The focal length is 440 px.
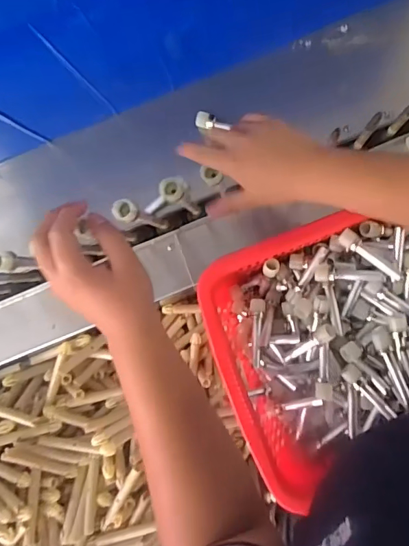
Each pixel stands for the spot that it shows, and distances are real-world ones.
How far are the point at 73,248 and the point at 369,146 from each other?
1.512ft

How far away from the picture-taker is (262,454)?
60.9cm

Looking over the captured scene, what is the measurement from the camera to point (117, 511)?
2.229 ft

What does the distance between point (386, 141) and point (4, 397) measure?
2.231ft

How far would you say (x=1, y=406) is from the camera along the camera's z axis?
27.17 inches

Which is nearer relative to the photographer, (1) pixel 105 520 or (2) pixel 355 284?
(2) pixel 355 284

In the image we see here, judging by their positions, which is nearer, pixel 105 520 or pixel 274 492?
pixel 274 492

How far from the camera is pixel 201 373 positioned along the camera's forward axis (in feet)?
2.39

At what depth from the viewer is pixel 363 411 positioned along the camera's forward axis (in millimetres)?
622

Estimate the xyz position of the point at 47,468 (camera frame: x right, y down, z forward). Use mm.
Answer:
(-218, 269, 680)

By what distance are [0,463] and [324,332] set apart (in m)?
0.48

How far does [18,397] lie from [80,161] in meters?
0.39

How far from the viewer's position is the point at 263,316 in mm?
658

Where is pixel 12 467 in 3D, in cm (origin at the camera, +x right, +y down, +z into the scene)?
(-26.3, 26.4, 67.4)

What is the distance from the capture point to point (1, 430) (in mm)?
673

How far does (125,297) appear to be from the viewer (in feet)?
1.26

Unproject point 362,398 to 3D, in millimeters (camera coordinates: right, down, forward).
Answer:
(225, 170, 616)

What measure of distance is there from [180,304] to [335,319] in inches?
10.20

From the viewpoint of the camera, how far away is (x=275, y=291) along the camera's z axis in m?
0.68

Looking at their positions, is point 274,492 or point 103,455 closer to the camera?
point 274,492

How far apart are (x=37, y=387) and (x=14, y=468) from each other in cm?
10.7
